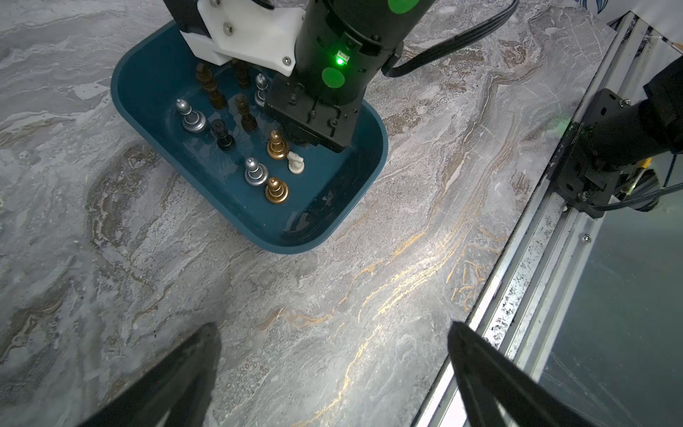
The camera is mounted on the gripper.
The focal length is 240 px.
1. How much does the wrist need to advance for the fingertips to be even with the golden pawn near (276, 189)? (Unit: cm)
16.3
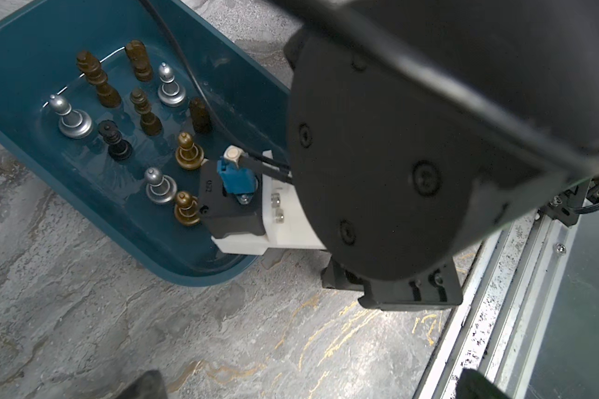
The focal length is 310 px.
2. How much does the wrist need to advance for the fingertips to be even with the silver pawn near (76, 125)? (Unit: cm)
20.2
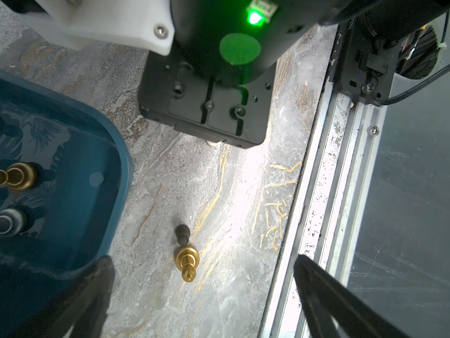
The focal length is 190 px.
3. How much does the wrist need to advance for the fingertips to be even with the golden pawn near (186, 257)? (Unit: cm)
6.6
